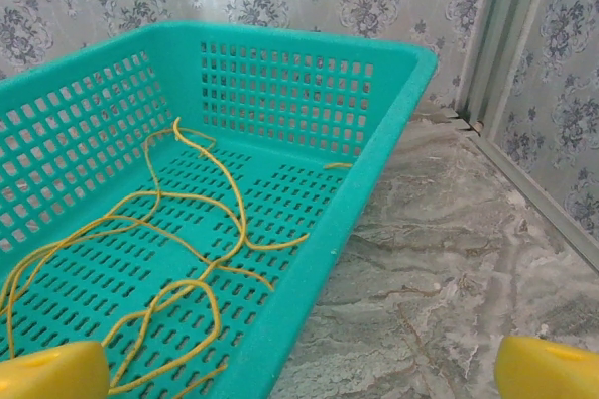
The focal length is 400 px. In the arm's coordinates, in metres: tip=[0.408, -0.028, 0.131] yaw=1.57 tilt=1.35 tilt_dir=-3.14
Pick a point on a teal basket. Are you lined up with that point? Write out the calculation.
Teal basket: pixel (292, 103)
Going straight down, the gripper lands: below the image
Offset right in the image ≈ -0.004 m
Offset up in the image ≈ 0.263 m
Image right, in the arm's axes = (cos(yaw), sin(yaw)) = (cos(1.57), sin(1.57)) = (0.001, 1.000)
Image up, in the arm's axes = (-sin(yaw), cos(yaw)) = (-1.000, 0.001)
Move = offset right * image right + offset up * image up = -0.004 * (0.001, 1.000) + 0.263 * (-1.000, 0.001) = (-0.263, -0.004) m
New position = tip + move = (0.408, -0.028) + (-0.263, -0.004) = (0.145, -0.032) m
Distance to move = sqrt((-0.263)^2 + (-0.004)^2) = 0.263 m
Lined up (within 0.02 m)? 0.263 >= 0.02, so no
